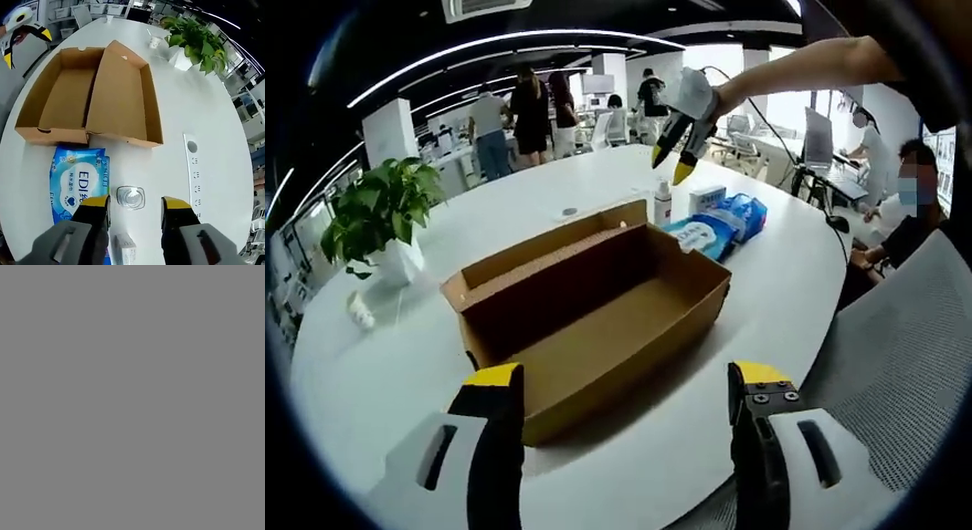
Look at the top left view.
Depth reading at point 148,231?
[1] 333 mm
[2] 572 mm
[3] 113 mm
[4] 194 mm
[4] 194 mm

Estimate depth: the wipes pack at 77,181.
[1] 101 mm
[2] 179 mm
[2] 179 mm

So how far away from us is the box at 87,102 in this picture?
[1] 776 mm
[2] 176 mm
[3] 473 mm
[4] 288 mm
[4] 288 mm

